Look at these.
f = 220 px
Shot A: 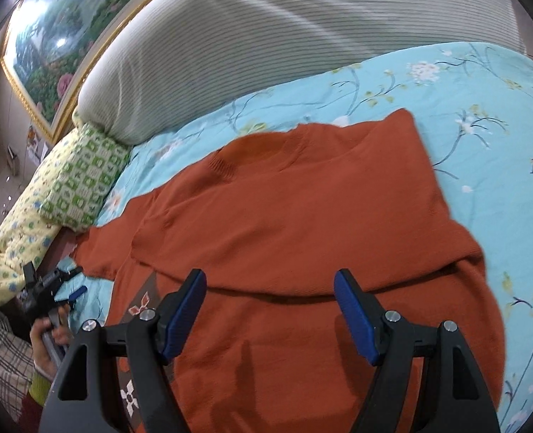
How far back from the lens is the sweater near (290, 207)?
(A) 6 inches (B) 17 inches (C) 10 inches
C
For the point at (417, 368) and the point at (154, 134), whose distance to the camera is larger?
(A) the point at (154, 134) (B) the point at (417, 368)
A
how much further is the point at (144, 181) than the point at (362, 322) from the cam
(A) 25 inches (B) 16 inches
B
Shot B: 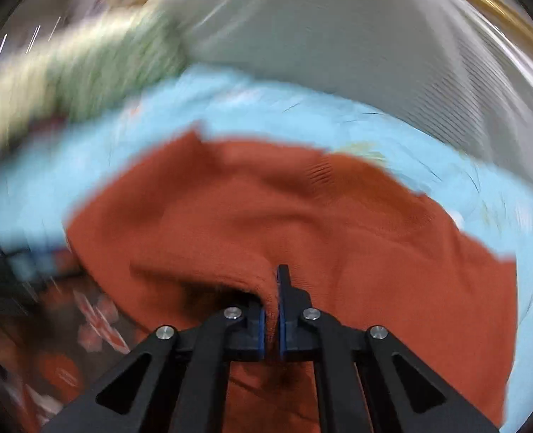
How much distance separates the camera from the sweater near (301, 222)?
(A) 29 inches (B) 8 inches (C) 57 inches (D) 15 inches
B
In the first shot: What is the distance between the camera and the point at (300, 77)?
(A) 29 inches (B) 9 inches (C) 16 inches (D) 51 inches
C
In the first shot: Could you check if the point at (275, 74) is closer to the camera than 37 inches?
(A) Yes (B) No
A
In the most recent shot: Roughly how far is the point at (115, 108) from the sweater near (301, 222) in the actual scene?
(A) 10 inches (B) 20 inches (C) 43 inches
B
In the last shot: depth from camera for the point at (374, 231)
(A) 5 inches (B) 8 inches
B
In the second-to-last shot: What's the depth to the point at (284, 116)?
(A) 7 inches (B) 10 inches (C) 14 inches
C
